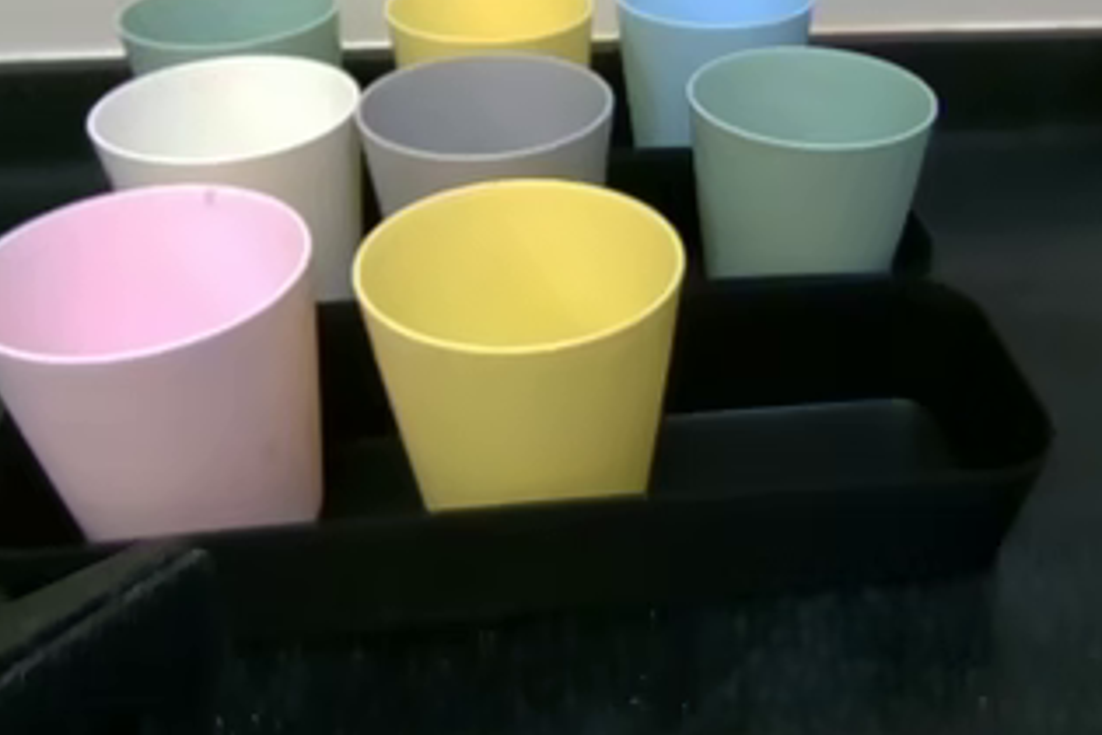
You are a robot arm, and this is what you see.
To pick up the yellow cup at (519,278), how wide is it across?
66mm
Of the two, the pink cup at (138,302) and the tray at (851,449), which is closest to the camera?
the pink cup
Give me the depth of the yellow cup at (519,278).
297mm
